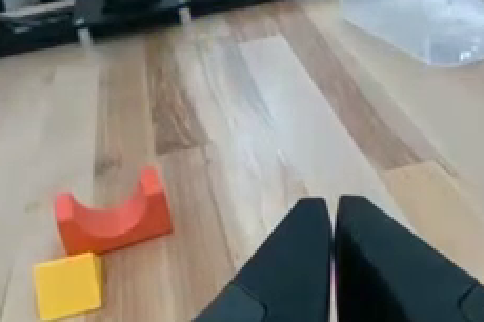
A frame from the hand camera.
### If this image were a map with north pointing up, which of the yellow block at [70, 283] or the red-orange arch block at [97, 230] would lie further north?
the red-orange arch block

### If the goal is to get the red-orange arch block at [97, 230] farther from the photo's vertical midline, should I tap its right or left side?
right

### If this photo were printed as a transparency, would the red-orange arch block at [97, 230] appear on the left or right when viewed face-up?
left

